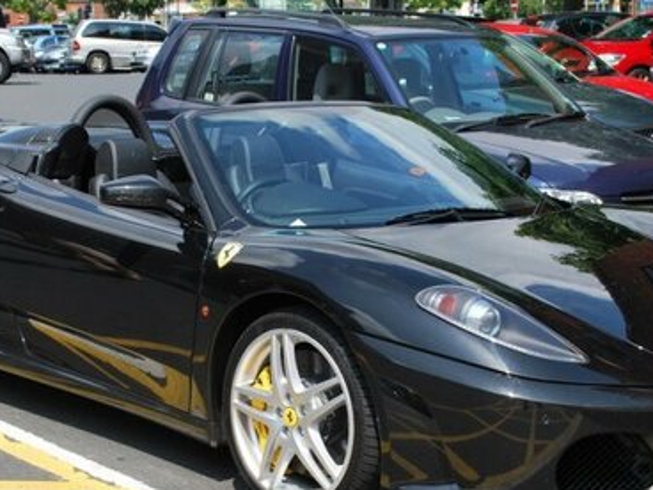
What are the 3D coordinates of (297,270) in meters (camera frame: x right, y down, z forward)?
(-0.09, 0.08, 4.40)

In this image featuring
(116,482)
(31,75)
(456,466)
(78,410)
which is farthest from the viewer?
(31,75)

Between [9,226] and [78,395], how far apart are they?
716 mm

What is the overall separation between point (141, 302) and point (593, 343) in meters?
1.66

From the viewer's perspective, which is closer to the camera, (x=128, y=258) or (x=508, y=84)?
(x=128, y=258)

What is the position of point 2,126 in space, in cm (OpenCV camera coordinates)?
(-155, -57, 687)

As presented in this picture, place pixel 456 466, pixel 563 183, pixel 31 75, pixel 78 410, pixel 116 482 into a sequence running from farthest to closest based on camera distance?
pixel 31 75, pixel 563 183, pixel 78 410, pixel 116 482, pixel 456 466

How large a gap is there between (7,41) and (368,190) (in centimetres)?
3074

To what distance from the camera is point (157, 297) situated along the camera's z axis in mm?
4863

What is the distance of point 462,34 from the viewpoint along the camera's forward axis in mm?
9196

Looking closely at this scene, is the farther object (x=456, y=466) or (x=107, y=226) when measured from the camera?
(x=107, y=226)

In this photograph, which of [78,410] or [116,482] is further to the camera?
[78,410]

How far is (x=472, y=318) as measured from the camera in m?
4.06

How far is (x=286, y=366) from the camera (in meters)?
4.41

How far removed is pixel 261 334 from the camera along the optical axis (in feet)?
14.7

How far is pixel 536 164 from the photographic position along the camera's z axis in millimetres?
8050

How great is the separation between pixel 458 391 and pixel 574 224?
1.38 metres

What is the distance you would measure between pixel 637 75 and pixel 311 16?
1489 centimetres

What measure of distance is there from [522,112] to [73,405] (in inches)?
160

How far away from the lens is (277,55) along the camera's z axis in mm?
8765

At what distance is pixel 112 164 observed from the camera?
5599mm

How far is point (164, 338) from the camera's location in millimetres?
4842

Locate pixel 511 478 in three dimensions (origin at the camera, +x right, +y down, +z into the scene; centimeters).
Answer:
(51, 64, 391)
